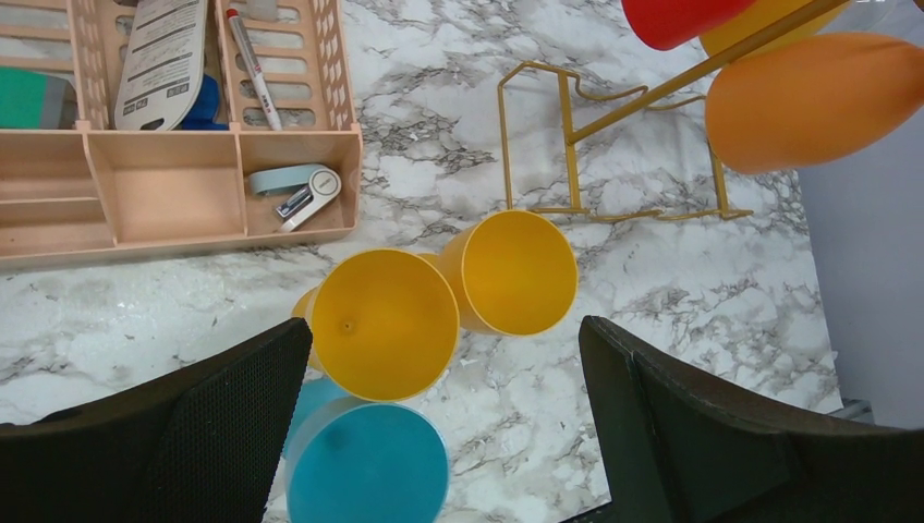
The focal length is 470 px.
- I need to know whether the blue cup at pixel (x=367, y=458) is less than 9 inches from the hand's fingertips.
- Yes.
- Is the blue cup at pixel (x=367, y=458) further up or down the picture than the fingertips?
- Down.
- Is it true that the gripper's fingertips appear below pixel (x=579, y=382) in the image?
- No.
